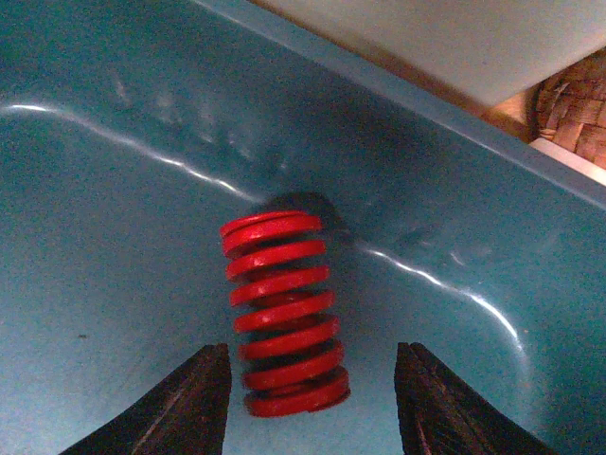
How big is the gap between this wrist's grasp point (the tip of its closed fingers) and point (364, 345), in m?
0.032

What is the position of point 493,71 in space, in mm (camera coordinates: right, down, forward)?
(51, -45, 102)

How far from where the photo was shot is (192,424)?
0.236 ft

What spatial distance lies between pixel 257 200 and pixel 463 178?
6.6 cm

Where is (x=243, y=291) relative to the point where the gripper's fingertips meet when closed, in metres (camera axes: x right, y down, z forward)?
(-0.018, -0.018, 0.000)

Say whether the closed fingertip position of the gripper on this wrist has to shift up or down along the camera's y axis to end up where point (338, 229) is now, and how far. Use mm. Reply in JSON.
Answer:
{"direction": "up", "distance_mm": 34}

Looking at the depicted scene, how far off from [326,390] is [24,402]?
0.281 ft

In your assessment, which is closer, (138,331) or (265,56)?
(265,56)

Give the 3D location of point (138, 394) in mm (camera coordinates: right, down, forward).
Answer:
(-51, 48, 109)

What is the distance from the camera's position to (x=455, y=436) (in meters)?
0.057

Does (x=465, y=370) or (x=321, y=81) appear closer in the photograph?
(x=321, y=81)

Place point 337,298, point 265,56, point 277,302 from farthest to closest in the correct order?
1. point 337,298
2. point 277,302
3. point 265,56

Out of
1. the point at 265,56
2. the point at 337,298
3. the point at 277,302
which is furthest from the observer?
the point at 337,298

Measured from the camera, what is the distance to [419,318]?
0.127 metres

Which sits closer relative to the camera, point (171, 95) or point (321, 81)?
point (321, 81)

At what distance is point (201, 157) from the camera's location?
117mm

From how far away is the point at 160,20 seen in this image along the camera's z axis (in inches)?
2.95

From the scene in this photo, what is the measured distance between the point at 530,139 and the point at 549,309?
7.6cm

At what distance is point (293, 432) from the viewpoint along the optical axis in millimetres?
115

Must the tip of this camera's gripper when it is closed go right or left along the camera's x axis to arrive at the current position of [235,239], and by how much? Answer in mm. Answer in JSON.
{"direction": "left", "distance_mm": 21}

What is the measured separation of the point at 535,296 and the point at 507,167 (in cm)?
5.9

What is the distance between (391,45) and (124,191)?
0.308 ft

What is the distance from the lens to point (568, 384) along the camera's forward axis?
0.119 m

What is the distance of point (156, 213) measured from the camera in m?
0.118

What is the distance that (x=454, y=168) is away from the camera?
8.1 cm

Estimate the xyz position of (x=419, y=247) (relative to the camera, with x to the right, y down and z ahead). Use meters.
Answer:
(0.036, 0.005, 0.120)

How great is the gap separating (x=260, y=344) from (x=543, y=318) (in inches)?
3.63
